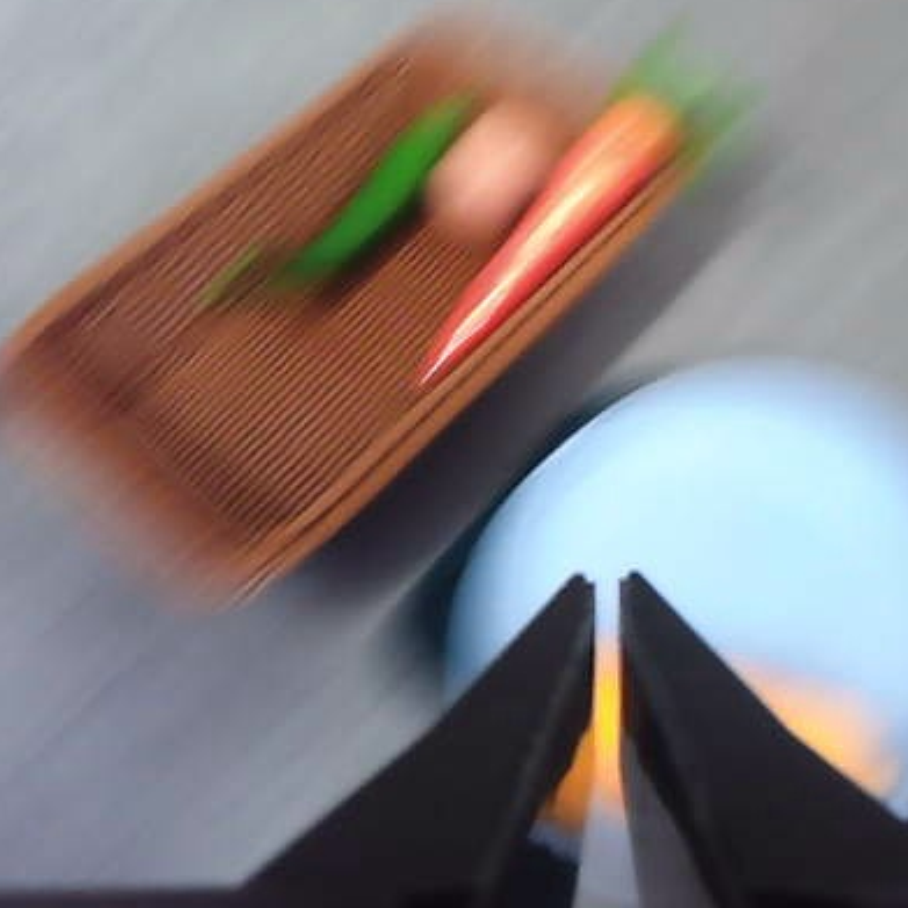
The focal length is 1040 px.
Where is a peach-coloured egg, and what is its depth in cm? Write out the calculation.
Location: (498, 163)
Opposite edges: (447, 232), (540, 108)
Size in pixels = √((540 − 447)² + (232 − 108)²) = 155 px
True size ≈ 8.3 cm
Depth = focal length × true size / size in pixels = 1040 × 8.3 / 155 = 55.7 cm
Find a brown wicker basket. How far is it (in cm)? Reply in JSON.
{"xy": [244, 426], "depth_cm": 49.9}
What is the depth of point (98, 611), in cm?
45.9
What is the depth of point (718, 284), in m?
0.542
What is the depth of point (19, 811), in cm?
41.0
